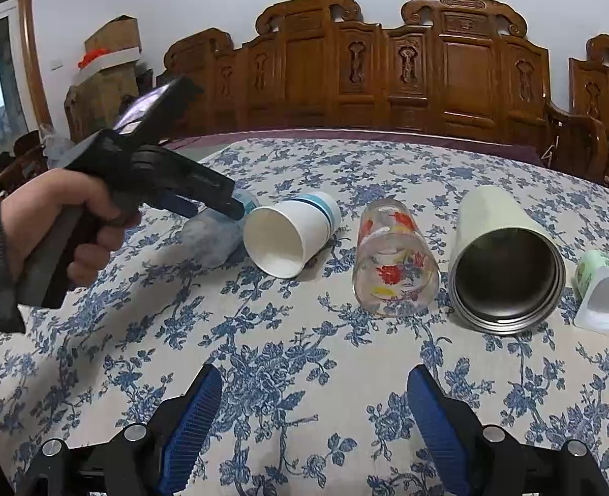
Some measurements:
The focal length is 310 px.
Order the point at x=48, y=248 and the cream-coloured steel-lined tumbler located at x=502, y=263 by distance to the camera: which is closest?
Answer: The point at x=48, y=248
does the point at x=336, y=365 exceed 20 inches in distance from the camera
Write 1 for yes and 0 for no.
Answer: 0
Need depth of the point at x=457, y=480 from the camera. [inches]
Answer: 2 inches
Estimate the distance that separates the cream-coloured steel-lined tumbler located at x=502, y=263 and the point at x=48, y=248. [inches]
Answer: 13 inches
